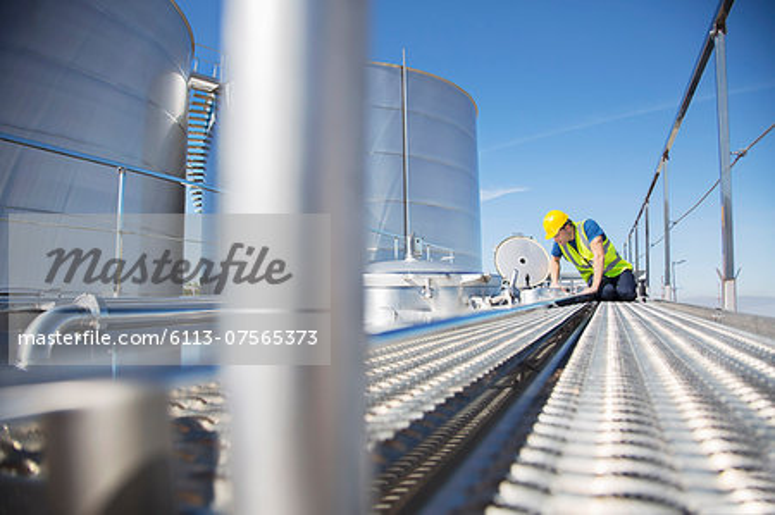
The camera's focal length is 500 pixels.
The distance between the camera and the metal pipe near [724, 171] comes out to 2.12 meters.
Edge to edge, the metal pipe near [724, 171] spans 0.04 meters.
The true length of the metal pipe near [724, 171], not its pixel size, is 1.16 meters.
